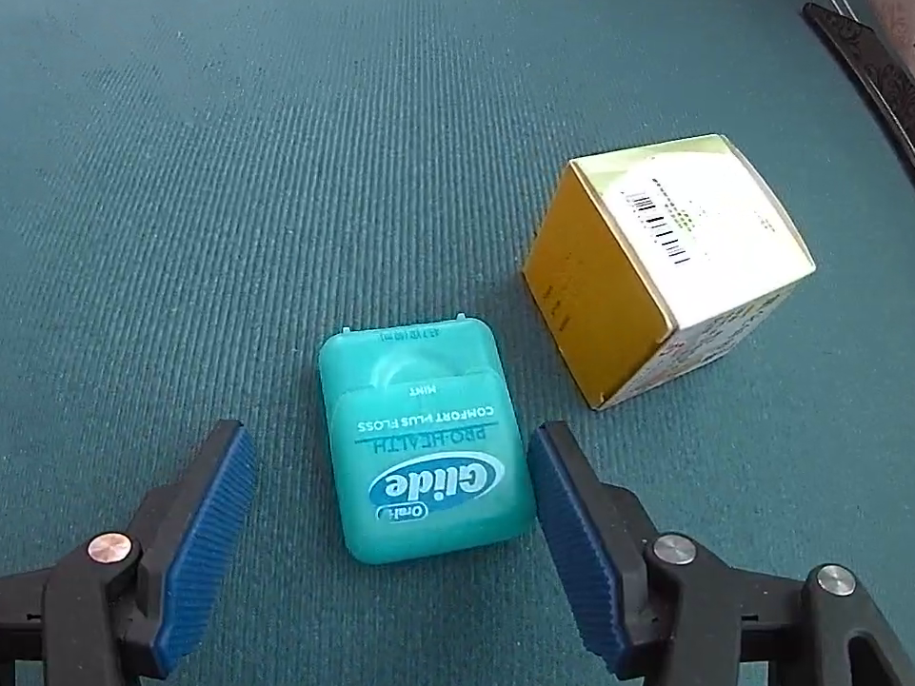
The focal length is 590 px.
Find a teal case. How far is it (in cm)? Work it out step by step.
Location: (425, 441)
Opposite edges: (331, 452), (515, 420)
Size in pixels = sqrt((515 - 331)**2 + (452 - 420)**2) = 187 px
Real size ~ 3.8 cm
Depth = focal length * real size / size in pixels = 590 * 3.8 / 187 = 12.0 cm
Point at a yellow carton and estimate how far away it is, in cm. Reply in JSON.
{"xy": [663, 253], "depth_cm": 10.7}
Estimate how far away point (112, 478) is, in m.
0.118
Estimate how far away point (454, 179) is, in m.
0.172
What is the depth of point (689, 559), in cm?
7.3
